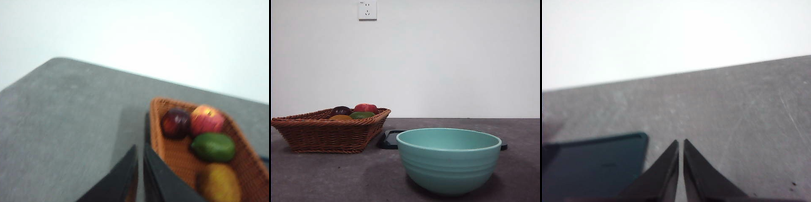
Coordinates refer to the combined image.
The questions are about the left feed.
From where the camera sits, does the spot at (x=139, y=150) lie nearer than the golden oval fruit located at (x=220, y=183)?
No

What's the depth to the wicker basket located at (x=173, y=159)? Answer in a sentence.
It's about 37.4 cm away.

Measure the wicker basket located at (x=173, y=159) to the golden oval fruit located at (x=220, y=183), straight line. Tell me briefly.
About 10.2 cm, straight-line.

Find the distance between the spot at (x=240, y=3) and the camera. Answer in a sentence.
That's 63.0 cm.

depth of the spot at (x=140, y=166)
Tell me briefly.
Somewhere near 35.4 cm.

